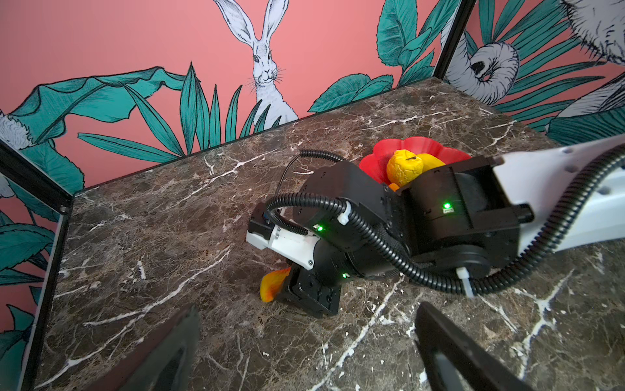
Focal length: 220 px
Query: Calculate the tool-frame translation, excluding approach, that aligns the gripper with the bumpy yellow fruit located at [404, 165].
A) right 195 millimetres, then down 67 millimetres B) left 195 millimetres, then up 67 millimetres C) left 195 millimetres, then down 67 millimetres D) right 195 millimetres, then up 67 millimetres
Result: A) right 195 millimetres, then down 67 millimetres
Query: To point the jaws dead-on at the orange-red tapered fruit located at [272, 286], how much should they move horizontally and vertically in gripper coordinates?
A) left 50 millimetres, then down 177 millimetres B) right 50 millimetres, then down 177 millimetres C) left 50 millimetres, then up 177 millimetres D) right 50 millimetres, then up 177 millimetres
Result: A) left 50 millimetres, then down 177 millimetres
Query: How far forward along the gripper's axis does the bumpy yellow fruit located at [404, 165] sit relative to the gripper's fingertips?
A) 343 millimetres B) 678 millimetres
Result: A) 343 millimetres
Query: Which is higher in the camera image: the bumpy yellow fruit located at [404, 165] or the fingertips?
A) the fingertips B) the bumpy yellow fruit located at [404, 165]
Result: B) the bumpy yellow fruit located at [404, 165]
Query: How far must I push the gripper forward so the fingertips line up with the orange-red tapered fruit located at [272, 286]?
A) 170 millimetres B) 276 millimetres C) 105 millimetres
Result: A) 170 millimetres
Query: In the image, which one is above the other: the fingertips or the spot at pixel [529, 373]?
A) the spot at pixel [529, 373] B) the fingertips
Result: B) the fingertips
